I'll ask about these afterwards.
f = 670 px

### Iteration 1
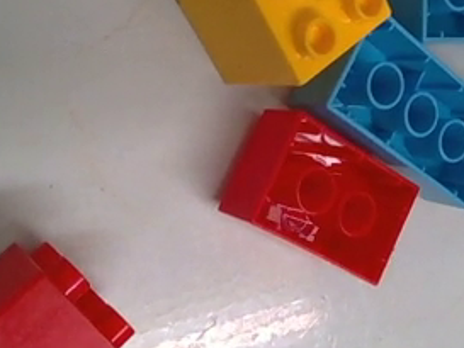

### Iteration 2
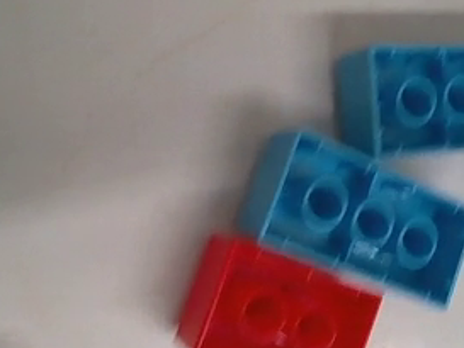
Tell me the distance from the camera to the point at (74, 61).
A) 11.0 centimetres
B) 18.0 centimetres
B)
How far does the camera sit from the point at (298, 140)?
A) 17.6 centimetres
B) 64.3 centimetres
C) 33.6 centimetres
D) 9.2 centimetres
A)
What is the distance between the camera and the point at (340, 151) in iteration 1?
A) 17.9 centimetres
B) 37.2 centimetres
A)

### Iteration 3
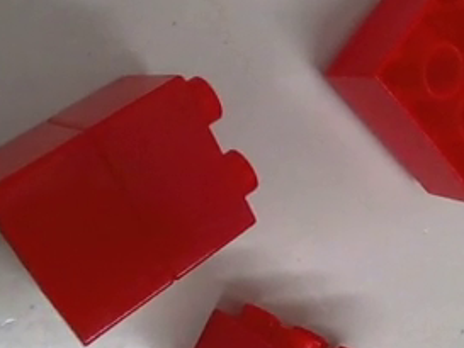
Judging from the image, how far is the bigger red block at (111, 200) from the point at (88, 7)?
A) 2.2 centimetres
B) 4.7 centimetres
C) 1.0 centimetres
B)
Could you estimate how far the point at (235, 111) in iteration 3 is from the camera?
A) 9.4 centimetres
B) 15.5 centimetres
B)
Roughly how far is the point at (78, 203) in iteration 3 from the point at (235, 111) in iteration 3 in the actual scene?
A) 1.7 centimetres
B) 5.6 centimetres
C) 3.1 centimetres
B)
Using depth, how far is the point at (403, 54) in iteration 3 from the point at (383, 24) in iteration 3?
1.2 centimetres
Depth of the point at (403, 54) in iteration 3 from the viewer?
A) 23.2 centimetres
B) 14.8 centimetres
B)
